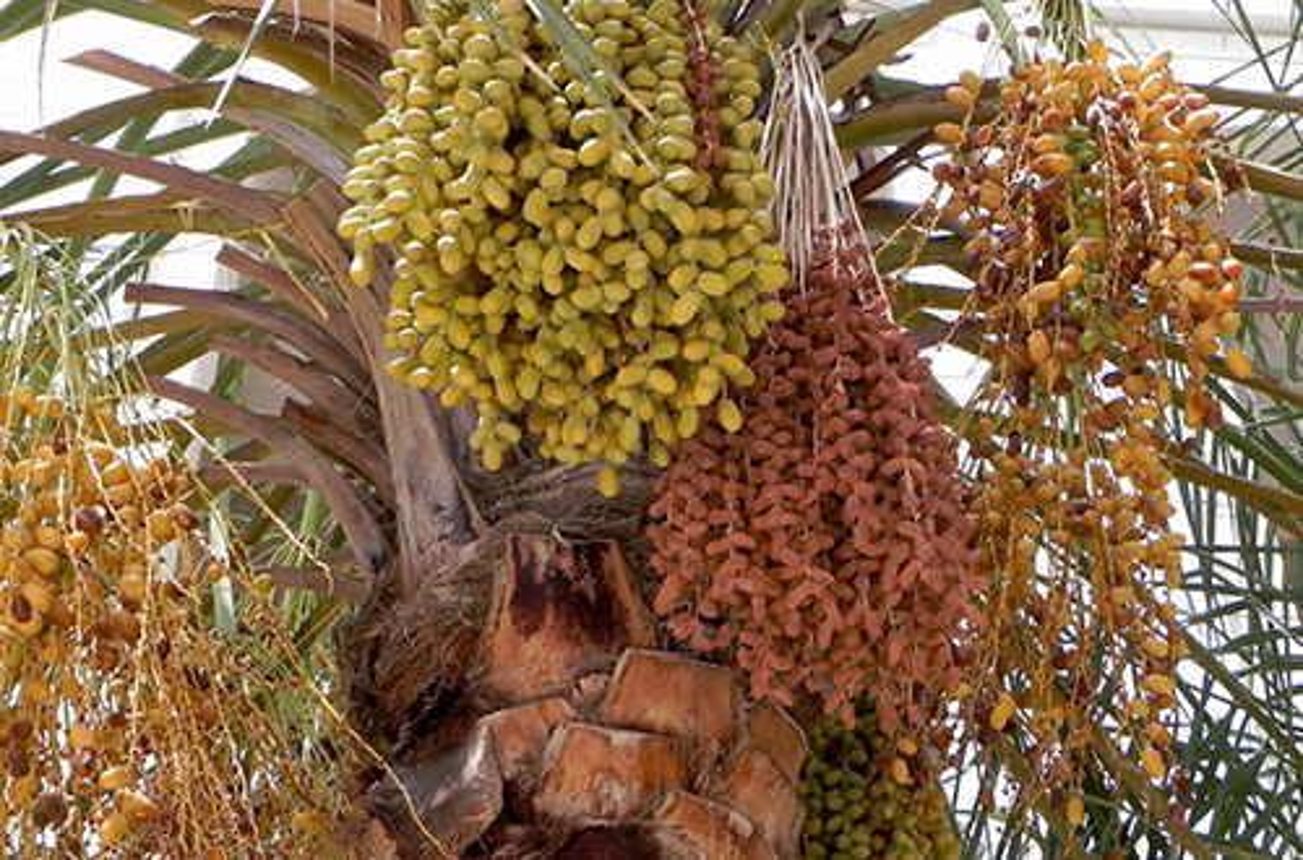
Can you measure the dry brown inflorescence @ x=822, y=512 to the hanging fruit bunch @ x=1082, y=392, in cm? 33.6 centimetres
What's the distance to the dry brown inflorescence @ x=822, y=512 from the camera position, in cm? 256.7 centimetres
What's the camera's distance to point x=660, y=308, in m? 2.546 metres
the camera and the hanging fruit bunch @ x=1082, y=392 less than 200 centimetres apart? No
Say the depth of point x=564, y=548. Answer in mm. 2752 millimetres
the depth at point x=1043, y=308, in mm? 2738 millimetres
